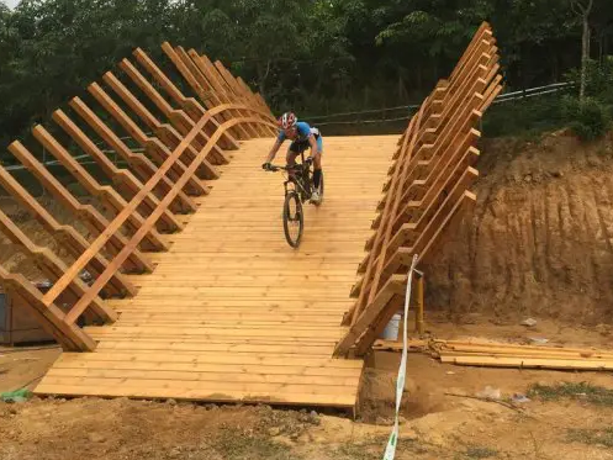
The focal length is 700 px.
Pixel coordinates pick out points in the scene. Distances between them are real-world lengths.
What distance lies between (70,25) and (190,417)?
1386 cm

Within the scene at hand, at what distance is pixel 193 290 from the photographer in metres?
7.47

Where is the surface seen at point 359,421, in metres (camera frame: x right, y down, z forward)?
(0.41, 1.46, 5.48)

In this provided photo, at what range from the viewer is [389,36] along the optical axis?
16373 millimetres

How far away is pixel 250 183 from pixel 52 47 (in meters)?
8.82

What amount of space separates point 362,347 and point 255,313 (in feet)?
4.28

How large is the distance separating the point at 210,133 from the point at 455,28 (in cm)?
666

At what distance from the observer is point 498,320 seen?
10.9 meters

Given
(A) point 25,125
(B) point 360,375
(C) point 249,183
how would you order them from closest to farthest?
(B) point 360,375
(C) point 249,183
(A) point 25,125

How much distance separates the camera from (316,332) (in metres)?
6.46

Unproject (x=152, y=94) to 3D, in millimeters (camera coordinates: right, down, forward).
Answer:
(-2227, -1962, 10077)

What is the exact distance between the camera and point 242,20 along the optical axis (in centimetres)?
1638

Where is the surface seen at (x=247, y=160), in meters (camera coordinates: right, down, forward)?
(-0.93, -1.08, 10.96)

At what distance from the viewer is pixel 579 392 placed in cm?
640

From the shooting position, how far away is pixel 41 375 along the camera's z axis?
7364mm

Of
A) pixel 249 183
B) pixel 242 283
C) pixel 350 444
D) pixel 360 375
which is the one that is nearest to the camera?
pixel 350 444

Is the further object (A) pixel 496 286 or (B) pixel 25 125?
(B) pixel 25 125

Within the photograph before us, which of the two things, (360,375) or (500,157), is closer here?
(360,375)

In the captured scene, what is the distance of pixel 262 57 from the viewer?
16.8 m

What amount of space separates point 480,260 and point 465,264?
252mm

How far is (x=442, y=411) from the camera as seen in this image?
577 cm

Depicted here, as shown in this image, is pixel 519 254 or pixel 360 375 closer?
pixel 360 375

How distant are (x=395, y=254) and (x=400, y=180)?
7.85 feet
